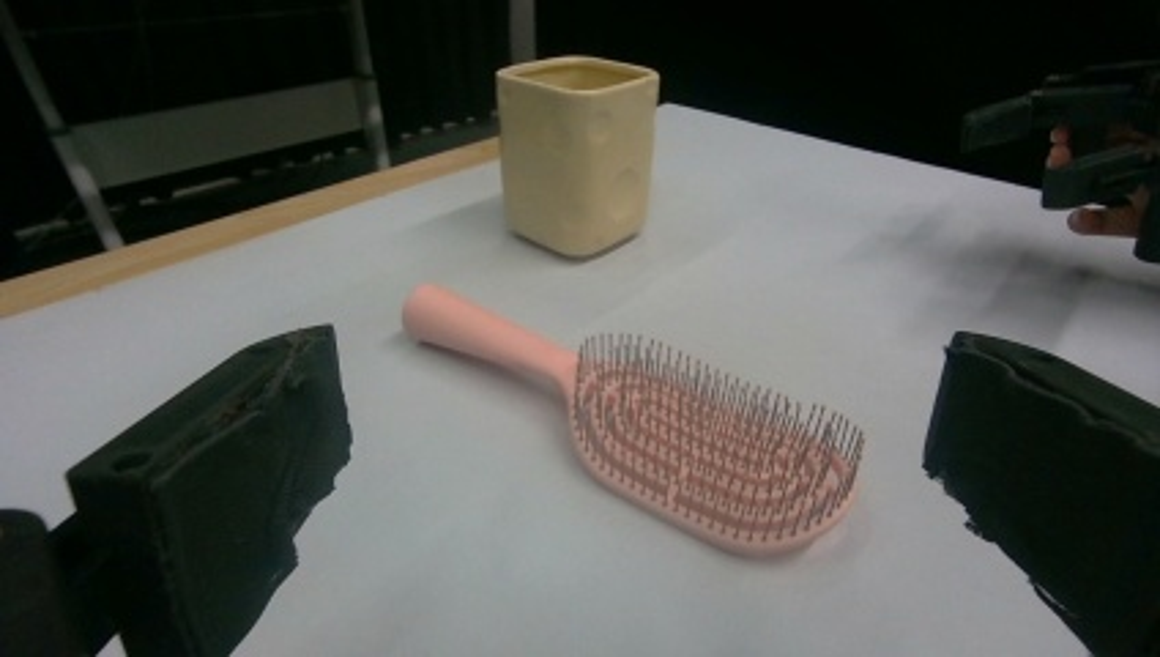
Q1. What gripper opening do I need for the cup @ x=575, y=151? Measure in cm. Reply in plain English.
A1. The span of the cup @ x=575, y=151 from edge to edge is 10 cm.

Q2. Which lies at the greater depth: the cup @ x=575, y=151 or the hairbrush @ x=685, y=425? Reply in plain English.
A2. Out of the cup @ x=575, y=151 and the hairbrush @ x=685, y=425, the one further from the camera is the cup.

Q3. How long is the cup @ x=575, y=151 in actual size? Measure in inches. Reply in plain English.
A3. A ruler laid along the cup @ x=575, y=151 would read about 6 in.

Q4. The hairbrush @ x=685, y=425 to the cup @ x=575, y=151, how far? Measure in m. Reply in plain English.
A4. From the hairbrush @ x=685, y=425 to the cup @ x=575, y=151 it is 0.18 m.

